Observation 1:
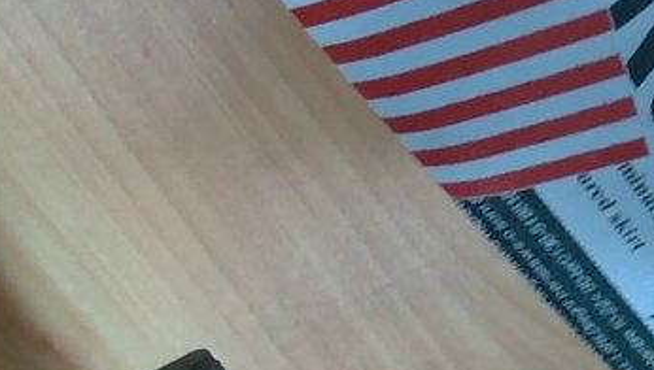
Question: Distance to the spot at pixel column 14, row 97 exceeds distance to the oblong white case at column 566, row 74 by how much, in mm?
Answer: 52

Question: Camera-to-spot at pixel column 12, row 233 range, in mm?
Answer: 201

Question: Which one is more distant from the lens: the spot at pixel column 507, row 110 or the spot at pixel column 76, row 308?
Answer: spot at pixel column 76, row 308

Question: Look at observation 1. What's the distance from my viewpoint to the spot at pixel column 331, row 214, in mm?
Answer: 192

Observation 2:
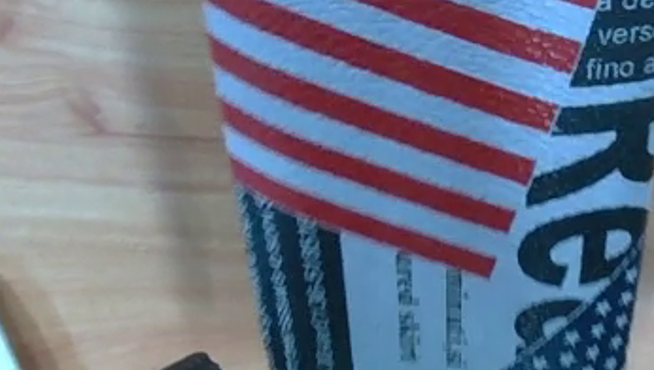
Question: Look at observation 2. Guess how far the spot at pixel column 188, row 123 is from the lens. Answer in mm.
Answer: 150

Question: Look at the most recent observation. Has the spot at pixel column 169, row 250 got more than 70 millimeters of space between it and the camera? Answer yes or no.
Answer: yes

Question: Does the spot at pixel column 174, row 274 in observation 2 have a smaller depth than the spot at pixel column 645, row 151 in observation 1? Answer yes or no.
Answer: no

